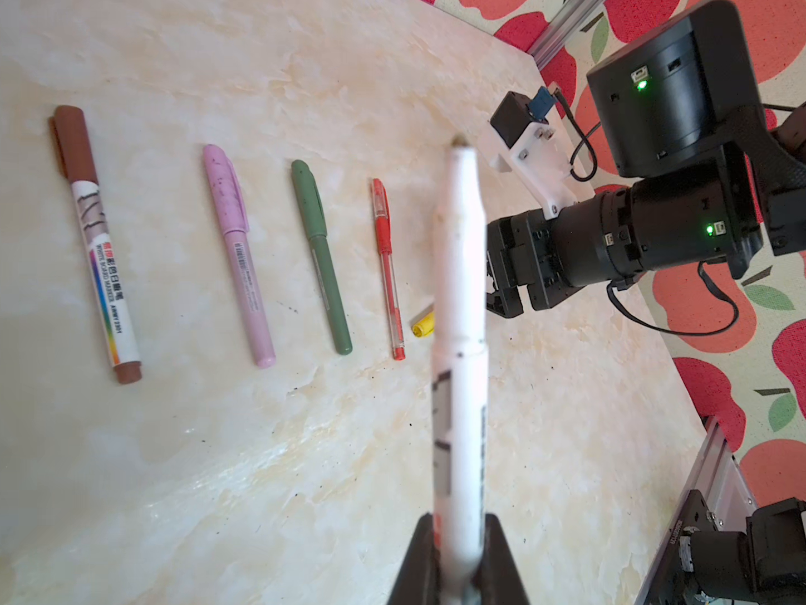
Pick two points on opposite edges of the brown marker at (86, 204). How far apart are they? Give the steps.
Actual span: about 14.3 cm
Opposite edges: (63, 105), (128, 383)
Span in the image = sqrt((128 - 63)^2 + (383 - 105)^2) = 285 px
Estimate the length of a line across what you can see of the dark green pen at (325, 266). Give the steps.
Actual span: about 13.9 cm
Opposite edges: (298, 160), (348, 353)
Span in the image = sqrt((348 - 298)^2 + (353 - 160)^2) = 199 px
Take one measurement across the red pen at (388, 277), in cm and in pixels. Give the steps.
Actual span: about 15.1 cm
Opposite edges: (377, 178), (398, 360)
Span in the image = sqrt((398 - 377)^2 + (360 - 178)^2) = 183 px
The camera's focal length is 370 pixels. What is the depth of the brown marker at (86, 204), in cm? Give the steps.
Distance from the camera = focal length * actual span / span in the image = 370 * 14.3 / 285 = 18.6 cm
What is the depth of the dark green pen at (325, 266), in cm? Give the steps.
Distance from the camera = focal length * actual span / span in the image = 370 * 13.9 / 199 = 25.8 cm
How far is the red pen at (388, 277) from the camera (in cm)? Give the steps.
Distance from the camera = focal length * actual span / span in the image = 370 * 15.1 / 183 = 30.5 cm
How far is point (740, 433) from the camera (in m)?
0.66
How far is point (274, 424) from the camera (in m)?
0.22
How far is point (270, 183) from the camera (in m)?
0.27
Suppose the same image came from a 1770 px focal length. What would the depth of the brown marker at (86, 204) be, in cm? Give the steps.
Distance from the camera = focal length * actual span / span in the image = 1770 * 14.3 / 285 = 88.8 cm
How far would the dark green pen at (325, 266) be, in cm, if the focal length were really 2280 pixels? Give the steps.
Distance from the camera = focal length * actual span / span in the image = 2280 * 13.9 / 199 = 159.3 cm
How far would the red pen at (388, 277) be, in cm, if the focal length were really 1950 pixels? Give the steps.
Distance from the camera = focal length * actual span / span in the image = 1950 * 15.1 / 183 = 160.9 cm
